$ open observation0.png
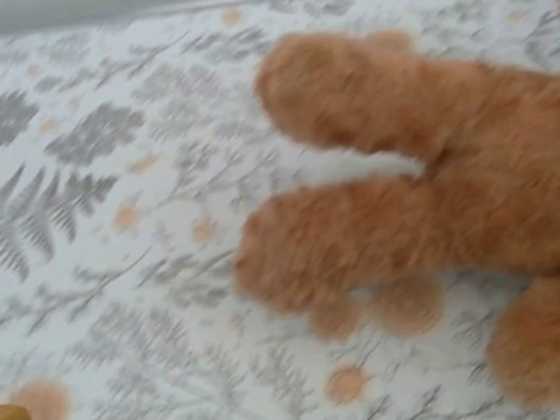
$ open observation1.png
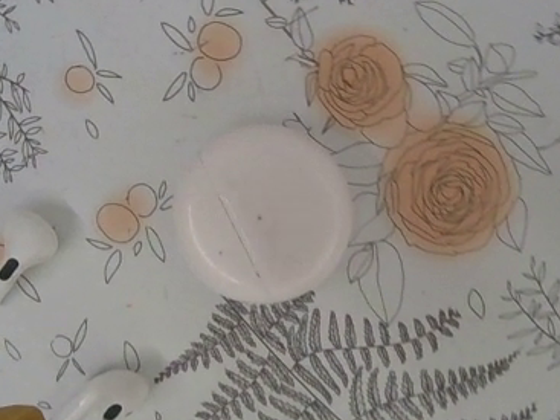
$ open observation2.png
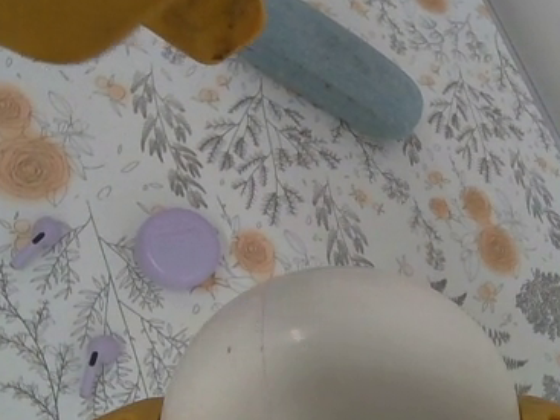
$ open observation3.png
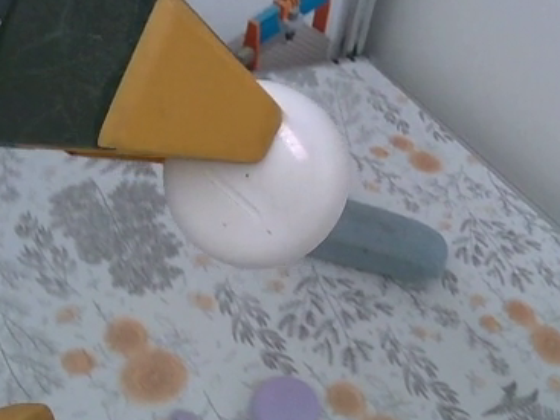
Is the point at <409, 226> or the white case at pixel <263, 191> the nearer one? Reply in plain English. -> The white case at pixel <263, 191> is closer.
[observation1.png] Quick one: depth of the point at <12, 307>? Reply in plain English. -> It's 0.188 m away.
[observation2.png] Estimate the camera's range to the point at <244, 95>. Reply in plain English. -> About 0.447 m from the camera.
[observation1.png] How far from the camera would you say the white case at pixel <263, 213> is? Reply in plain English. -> It's about 0.170 m away.
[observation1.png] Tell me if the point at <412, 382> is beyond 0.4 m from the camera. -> No
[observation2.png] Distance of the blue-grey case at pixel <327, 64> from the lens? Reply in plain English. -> 0.440 m.
